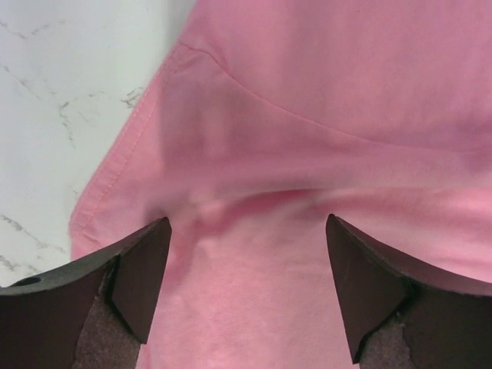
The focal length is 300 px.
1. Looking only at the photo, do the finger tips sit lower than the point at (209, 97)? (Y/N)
Y.
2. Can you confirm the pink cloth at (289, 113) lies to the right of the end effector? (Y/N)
Y.
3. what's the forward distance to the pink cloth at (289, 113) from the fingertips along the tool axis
1.5 in.
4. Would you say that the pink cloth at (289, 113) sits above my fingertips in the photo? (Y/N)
Y.
